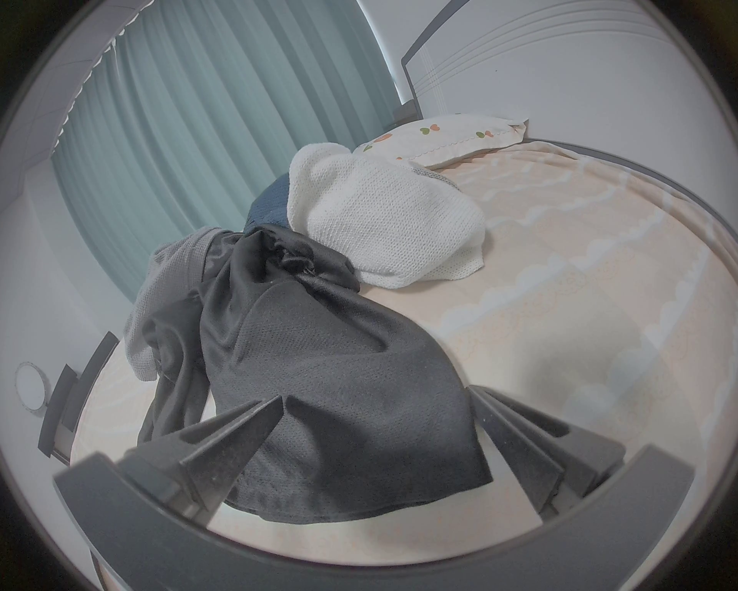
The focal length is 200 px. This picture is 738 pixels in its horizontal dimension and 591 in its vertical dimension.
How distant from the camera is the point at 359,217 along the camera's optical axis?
0.410 ft

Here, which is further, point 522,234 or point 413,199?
point 522,234

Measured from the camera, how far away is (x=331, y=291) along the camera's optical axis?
132 mm

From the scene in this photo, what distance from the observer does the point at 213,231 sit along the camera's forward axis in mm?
204

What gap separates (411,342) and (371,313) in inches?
1.22

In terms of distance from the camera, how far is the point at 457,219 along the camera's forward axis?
0.12 meters

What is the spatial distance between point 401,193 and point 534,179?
0.862ft

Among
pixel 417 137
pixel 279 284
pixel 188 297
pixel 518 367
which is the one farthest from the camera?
pixel 417 137

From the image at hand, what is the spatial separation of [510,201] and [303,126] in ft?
4.31

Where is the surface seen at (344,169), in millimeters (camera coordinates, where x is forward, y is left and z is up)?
(120, 16, 85)

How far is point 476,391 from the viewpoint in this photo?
0.08 m

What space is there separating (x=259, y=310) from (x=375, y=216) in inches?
3.59

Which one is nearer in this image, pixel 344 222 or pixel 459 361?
pixel 459 361

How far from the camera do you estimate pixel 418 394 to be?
8.2 cm

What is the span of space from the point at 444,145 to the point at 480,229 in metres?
0.37

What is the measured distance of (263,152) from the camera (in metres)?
1.00

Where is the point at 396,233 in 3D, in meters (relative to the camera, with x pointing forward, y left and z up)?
(0.123, -0.018, 0.040)

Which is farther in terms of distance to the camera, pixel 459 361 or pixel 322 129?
pixel 322 129

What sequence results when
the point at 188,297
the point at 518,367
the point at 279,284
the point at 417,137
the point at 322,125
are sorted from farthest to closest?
1. the point at 322,125
2. the point at 417,137
3. the point at 188,297
4. the point at 279,284
5. the point at 518,367

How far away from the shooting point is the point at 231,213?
120.5 cm

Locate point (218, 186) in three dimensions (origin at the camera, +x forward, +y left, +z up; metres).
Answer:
(1.067, 1.041, 0.755)

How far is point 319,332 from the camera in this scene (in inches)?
4.19

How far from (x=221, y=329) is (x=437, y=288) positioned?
0.517 feet
